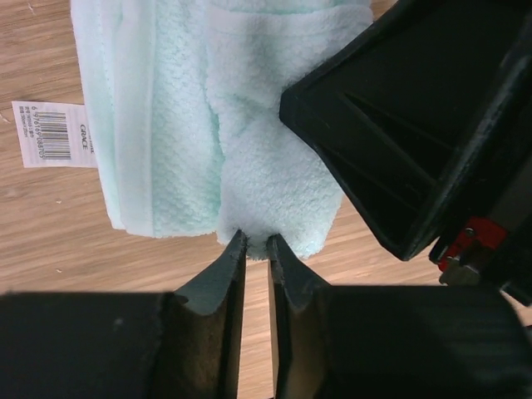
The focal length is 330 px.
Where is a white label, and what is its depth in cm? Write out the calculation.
Location: (54, 135)
Opposite edges: (54, 103), (54, 166)
Apparent size = 166 − 103 = 63 px
Actual size ≈ 3.0 cm
Depth = focal length × actual size ÷ apparent size = 330 × 3.0 ÷ 63 = 15.7 cm
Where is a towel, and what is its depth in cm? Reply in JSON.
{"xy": [185, 78], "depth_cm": 13.2}
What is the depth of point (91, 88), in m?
0.13
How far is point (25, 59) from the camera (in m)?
0.14
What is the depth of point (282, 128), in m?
0.14
